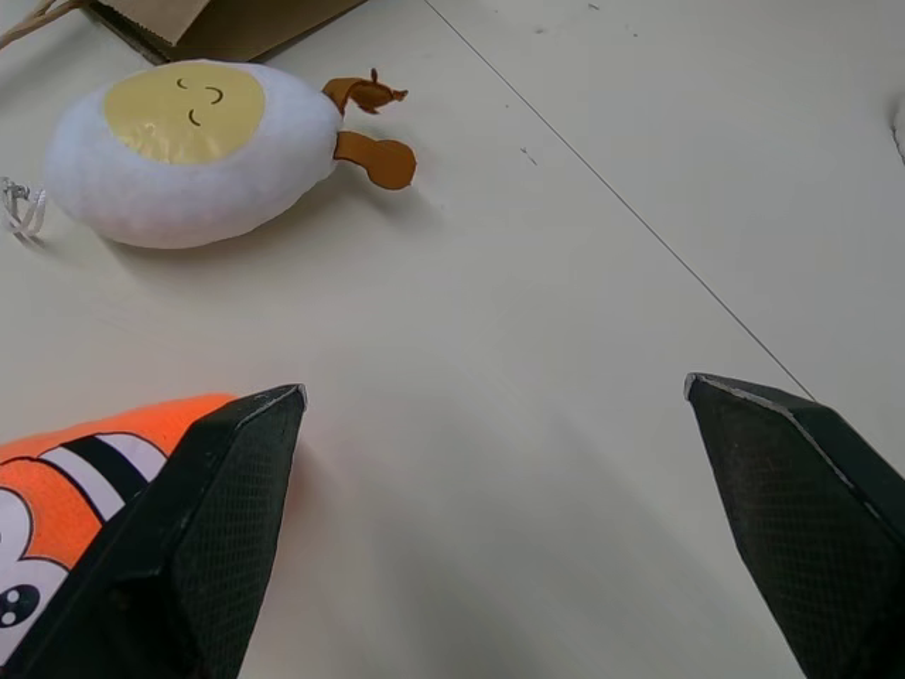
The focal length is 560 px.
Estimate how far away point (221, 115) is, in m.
0.19
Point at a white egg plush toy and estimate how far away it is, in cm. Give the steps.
Location: (184, 154)
Endpoints: (46, 175), (341, 131)
Apparent size = sqrt((341 - 46)^2 + (175 - 131)^2) = 298 px
True size: about 10.3 cm
Distance = focal length * true size / apparent size = 560 * 10.3 / 298 = 19.4 cm
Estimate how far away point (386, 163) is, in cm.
22.1
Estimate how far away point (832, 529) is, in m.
0.07
